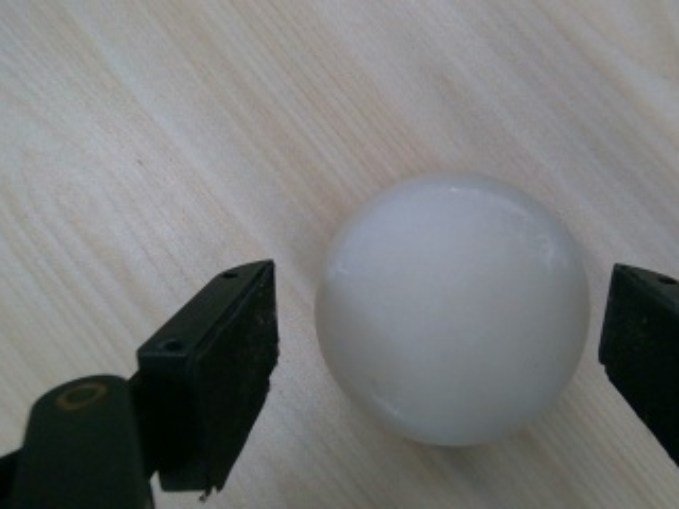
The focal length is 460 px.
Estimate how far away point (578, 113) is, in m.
0.138
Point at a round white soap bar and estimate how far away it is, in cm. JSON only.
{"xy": [453, 295], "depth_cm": 10.2}
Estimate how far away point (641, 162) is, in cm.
13.8
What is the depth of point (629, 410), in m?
0.139
